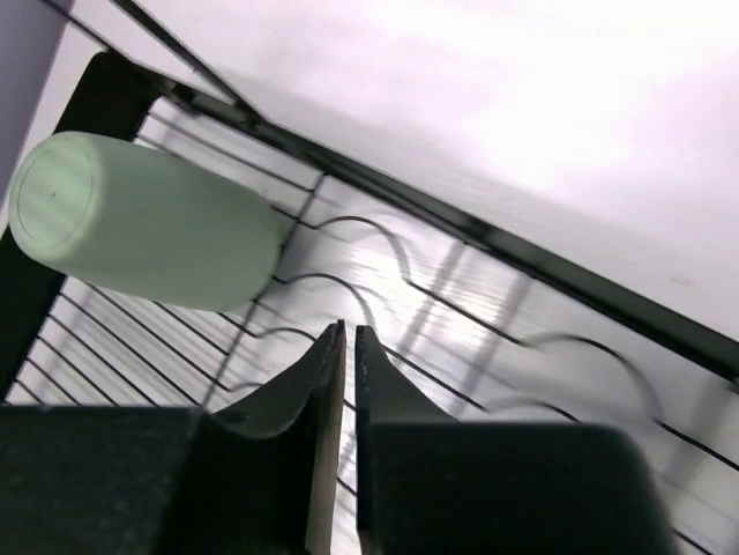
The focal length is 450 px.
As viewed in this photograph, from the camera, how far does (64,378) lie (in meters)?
0.313

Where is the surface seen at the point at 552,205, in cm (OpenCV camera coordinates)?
(9.8, -4.0, 23.8)

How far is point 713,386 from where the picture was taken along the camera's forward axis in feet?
0.621

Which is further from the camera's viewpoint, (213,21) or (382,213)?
(213,21)

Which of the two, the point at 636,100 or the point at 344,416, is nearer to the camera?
the point at 344,416

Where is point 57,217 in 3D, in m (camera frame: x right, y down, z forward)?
(-0.116, -0.023, 0.167)

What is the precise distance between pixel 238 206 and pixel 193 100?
120 millimetres

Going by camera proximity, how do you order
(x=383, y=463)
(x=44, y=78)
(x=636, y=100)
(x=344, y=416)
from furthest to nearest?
(x=44, y=78) > (x=636, y=100) > (x=344, y=416) > (x=383, y=463)

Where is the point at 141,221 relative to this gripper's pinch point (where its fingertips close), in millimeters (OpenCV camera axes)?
(-86, -42, 32)

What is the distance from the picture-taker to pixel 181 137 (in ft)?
1.060

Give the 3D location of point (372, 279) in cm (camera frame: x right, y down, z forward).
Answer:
(0.2, -0.1, 24.9)

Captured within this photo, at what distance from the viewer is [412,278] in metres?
0.240

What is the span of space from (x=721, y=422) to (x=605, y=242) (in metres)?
0.093

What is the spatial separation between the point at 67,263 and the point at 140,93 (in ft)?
0.620

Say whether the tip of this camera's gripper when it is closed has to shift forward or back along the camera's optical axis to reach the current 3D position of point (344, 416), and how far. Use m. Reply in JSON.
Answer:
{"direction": "back", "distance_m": 0.074}

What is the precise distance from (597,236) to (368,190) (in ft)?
0.409

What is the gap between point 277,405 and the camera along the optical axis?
81 mm

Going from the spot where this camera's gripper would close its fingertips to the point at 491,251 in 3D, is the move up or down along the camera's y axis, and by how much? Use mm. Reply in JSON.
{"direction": "up", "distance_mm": 32}

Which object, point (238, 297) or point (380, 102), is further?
point (380, 102)

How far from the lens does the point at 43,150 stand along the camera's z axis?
175 millimetres

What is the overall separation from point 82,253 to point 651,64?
0.921 feet

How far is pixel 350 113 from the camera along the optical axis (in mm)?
284

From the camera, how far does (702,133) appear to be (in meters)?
0.219

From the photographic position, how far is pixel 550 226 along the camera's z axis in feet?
0.778

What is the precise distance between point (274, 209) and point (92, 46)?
0.251 m

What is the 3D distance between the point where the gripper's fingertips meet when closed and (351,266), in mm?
109

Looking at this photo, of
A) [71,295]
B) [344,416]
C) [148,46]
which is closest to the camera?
[344,416]
